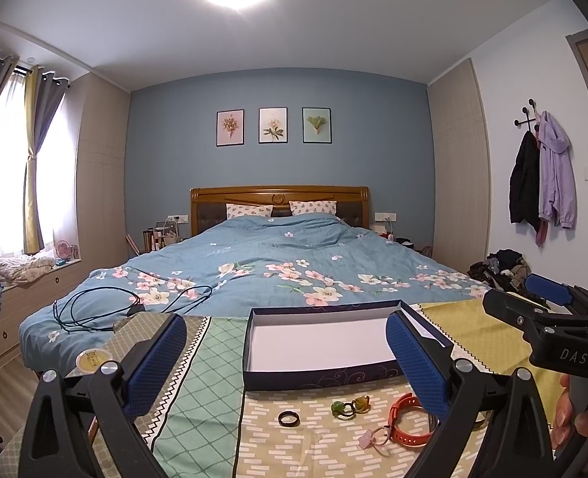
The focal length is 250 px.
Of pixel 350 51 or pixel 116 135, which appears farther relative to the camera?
pixel 116 135

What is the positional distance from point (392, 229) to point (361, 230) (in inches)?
24.74

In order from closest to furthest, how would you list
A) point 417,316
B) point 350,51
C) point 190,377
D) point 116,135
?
1. point 190,377
2. point 417,316
3. point 350,51
4. point 116,135

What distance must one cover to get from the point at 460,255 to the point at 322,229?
1.444 metres

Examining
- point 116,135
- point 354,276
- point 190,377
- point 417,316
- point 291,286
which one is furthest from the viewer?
point 116,135

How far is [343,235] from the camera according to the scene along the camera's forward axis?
1.987 m

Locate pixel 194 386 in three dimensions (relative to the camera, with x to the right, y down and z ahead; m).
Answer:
(-0.125, 0.187, 0.258)

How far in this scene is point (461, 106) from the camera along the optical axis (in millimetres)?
1785

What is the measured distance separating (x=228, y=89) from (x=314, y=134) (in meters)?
1.085

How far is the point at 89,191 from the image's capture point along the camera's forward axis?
1823 millimetres

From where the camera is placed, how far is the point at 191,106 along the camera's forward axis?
2338mm

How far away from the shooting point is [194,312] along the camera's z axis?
617 mm

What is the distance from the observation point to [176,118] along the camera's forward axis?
2352mm

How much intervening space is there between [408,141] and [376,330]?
265.1cm

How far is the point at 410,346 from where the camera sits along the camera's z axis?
8.5 centimetres

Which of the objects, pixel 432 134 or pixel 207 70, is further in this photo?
pixel 432 134

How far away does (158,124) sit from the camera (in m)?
2.353

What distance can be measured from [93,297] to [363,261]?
1244mm

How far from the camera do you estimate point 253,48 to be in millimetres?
1876

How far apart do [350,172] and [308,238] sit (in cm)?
105.4

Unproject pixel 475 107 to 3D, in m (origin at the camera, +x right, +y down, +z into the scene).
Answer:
(1.680, -1.213, 1.584)

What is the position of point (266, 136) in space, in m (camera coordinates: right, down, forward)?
(-0.282, -1.055, 2.413)

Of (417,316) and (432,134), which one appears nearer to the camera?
(417,316)
